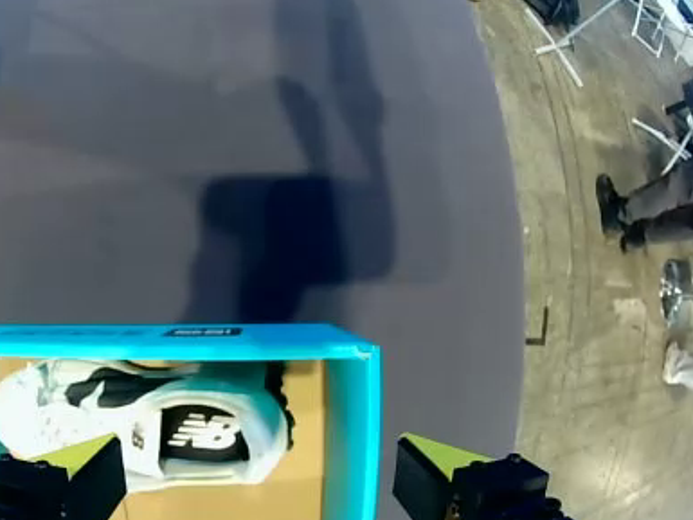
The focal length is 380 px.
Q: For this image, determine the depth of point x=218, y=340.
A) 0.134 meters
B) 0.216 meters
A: B
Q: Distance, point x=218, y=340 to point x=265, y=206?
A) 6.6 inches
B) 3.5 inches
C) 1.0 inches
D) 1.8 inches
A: A
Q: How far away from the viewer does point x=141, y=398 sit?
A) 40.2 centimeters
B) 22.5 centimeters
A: B
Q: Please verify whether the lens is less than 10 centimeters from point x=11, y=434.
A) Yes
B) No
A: B
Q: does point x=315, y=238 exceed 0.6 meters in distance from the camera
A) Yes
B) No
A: B
